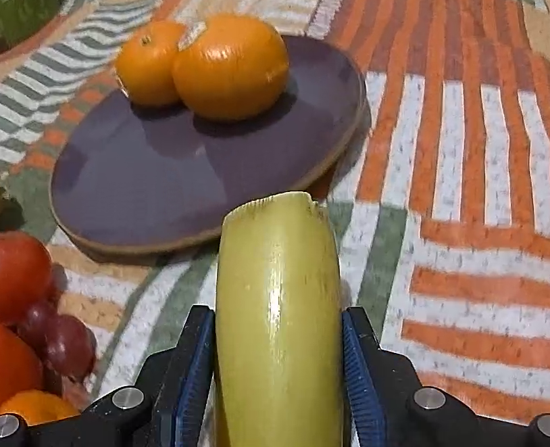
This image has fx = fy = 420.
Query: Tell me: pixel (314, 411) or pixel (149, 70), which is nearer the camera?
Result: Pixel (314, 411).
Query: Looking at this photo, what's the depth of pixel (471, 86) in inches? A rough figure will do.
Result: 9 in.
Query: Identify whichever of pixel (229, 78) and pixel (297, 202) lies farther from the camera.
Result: Pixel (229, 78).
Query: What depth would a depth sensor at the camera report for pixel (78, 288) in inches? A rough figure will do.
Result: 7 in.
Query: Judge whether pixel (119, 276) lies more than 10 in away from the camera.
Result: No.
